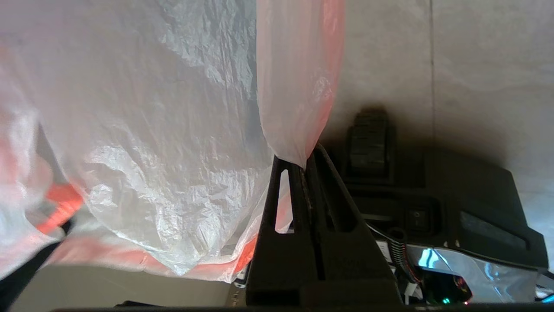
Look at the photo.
Less than 15 cm from the camera: is that where point (518, 53) is?
1. Yes
2. No
2
Tell me the distance from the viewpoint to point (482, 246).
1. 34.1 cm
2. 66.6 cm
1
Tell me if point (358, 93) is nearer to the camera than 60 cm.
1. Yes
2. No
1
I'd like the distance from the camera to point (390, 202).
1. 17.5 cm
2. 38.2 cm
3. 8.0 cm
4. 83.4 cm
2
Is the separation between point (435, 19) and the camera under 80 cm?
1. No
2. Yes
2
Is point (391, 27) nearer the camera than point (375, 109), or is it the reverse?
1. point (391, 27)
2. point (375, 109)
1
Checking: how far is point (435, 19) from point (391, 27)?
1. 2.5 cm
2. 5.0 cm
2
